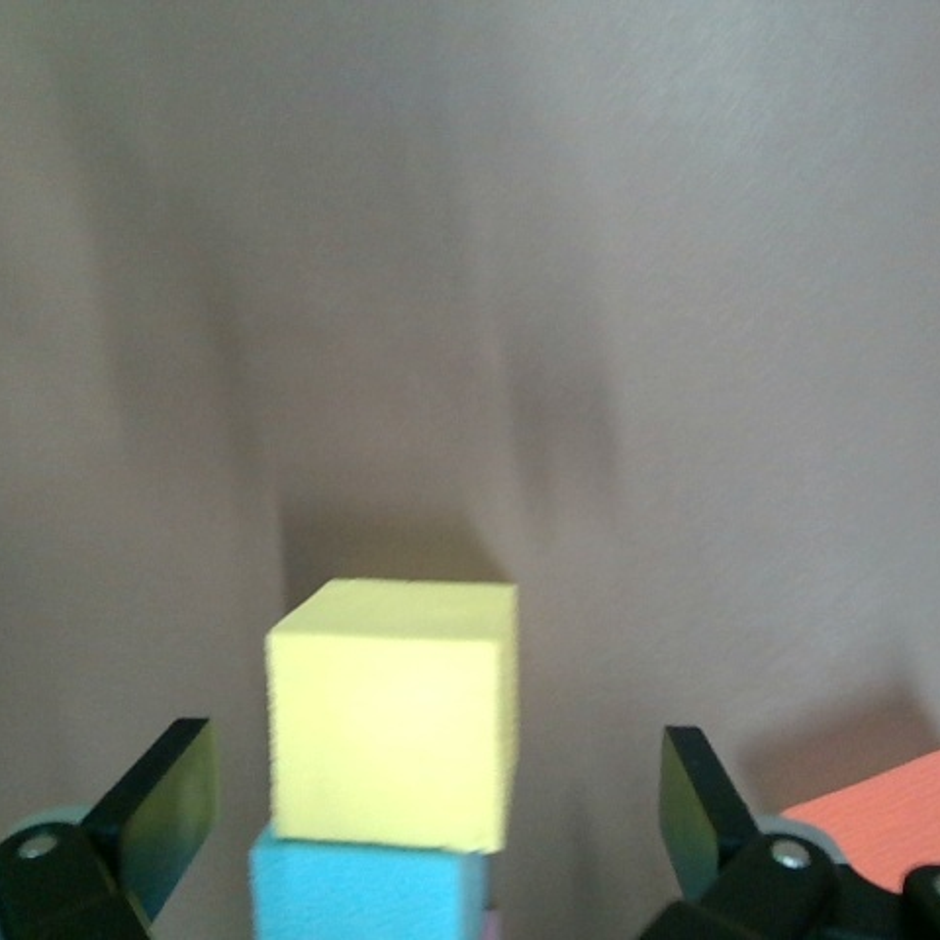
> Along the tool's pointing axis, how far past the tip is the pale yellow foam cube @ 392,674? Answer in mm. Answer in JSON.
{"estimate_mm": 35}
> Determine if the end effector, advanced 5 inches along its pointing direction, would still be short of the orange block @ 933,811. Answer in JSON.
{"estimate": false}
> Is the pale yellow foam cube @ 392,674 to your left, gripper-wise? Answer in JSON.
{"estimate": true}
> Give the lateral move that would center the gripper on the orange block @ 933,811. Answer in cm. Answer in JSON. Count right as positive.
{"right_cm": 14.0}
